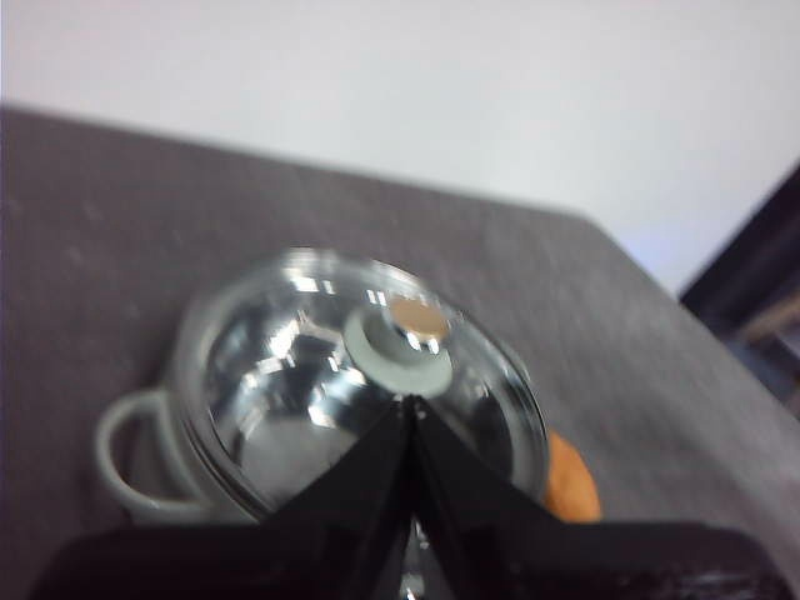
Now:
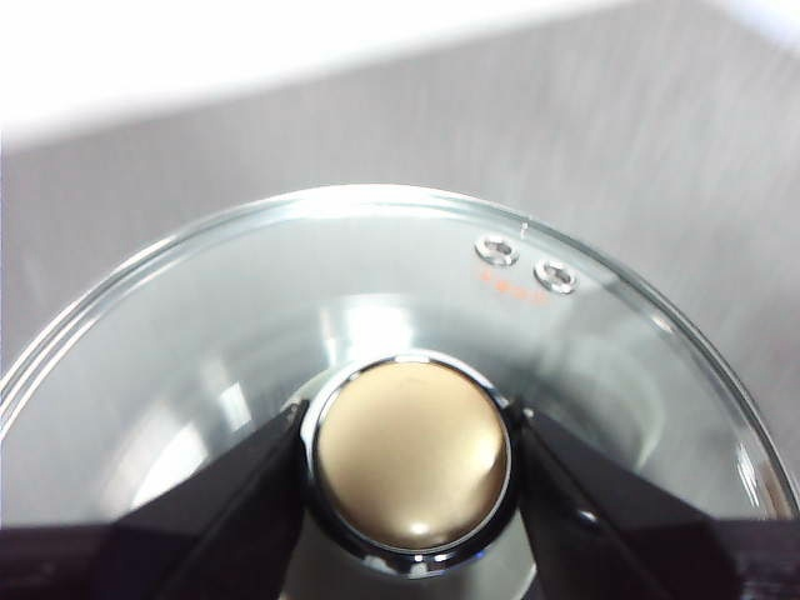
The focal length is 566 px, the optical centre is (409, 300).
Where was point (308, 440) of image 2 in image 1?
moved
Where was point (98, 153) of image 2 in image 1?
[148, 127]
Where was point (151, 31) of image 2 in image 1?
[229, 62]
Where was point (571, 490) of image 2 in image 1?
on the gripper
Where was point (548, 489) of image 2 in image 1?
on the gripper
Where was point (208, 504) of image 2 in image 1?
on the gripper
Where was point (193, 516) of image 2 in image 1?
on the gripper
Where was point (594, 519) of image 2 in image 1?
on the gripper
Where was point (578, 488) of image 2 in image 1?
on the gripper
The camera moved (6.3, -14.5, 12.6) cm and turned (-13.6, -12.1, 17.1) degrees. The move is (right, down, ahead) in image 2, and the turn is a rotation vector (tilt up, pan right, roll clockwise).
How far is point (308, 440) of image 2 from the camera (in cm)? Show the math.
Match in image 1: it moved, so can't triangulate
Depth by eye ≈ 10.6 cm
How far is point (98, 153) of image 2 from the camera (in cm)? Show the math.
Match in image 1: (148, 127)
Lens distortion: small
With the camera's turn undone = (148, 127) rotated by (13.6, 12.1, -17.1) degrees = (207, 61)
Disparity in x = 207 − 98 = 109 px
Pixels from centre = 207 − 409 = -202 px
Depth = (focal length × move right − pixels from centre × move ahead) / disparity = (566 × 6.3 − (-202) × 12.6) / 109 = (3565.8 − (-2545.2)) / 109 = 6111 / 109 = 56.1 cm
